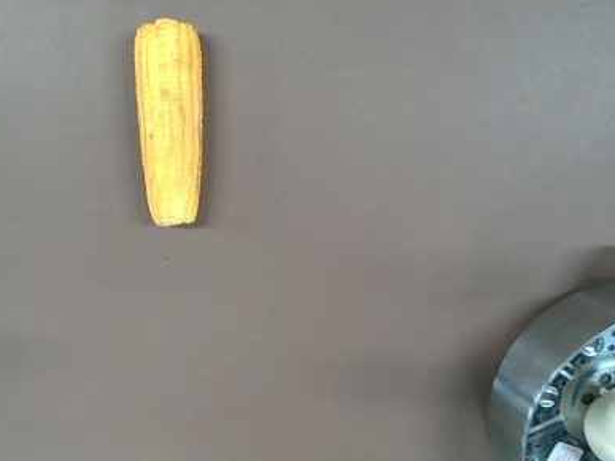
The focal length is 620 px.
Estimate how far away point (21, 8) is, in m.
0.483
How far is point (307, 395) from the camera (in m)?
0.570
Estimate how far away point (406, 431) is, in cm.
57.9
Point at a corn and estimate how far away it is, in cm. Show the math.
Location: (167, 46)
Opposite edges: (166, 19), (174, 224)
Apparent size = sqrt((174 - 166)**2 + (224 - 19)**2) = 205 px
Actual size ~ 15.1 cm
Distance from the camera = focal length * actual size / apparent size = 620 * 15.1 / 205 = 45.7 cm
